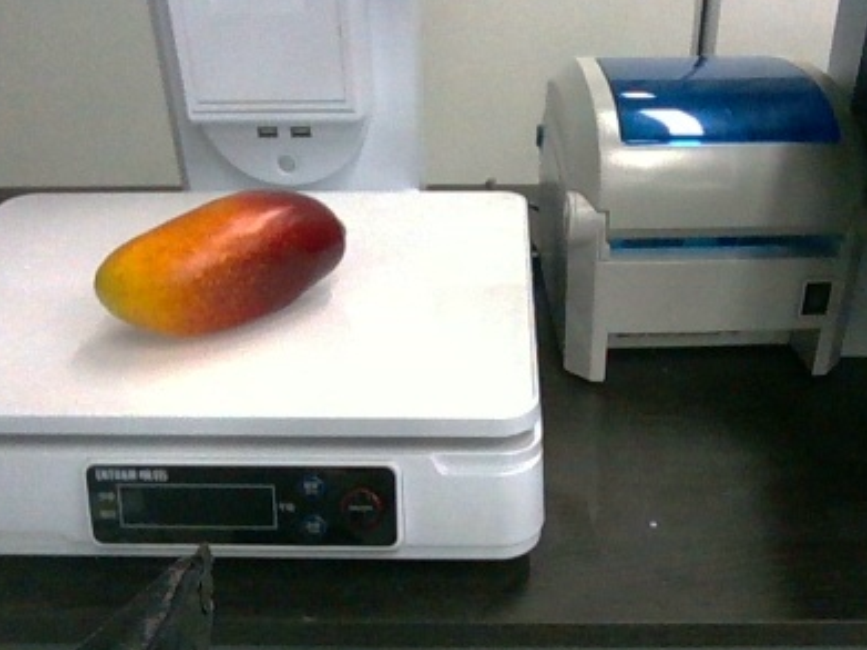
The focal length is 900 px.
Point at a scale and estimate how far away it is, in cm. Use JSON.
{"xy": [140, 464], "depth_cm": 37.1}
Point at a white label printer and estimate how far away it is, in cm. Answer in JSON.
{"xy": [701, 176], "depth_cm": 49.6}
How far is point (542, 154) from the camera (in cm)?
67.2
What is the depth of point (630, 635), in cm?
38.9
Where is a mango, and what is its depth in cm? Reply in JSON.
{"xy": [225, 265], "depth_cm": 40.3}
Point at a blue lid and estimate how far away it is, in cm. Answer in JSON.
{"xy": [794, 109], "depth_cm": 50.3}
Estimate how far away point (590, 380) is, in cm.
55.9
